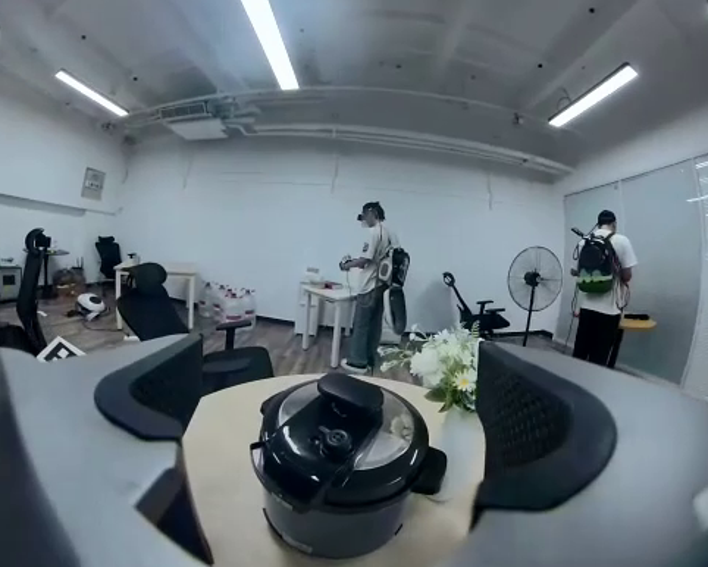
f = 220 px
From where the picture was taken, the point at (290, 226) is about 121.3 inches away.
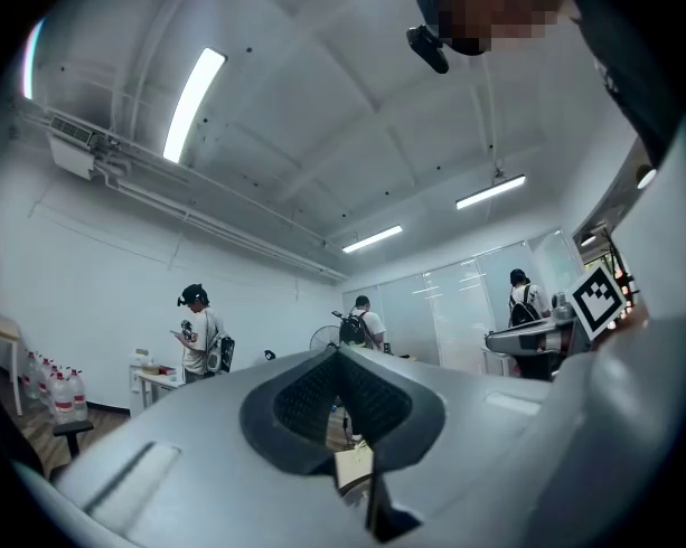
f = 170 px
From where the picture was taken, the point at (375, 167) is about 103.7 inches away.
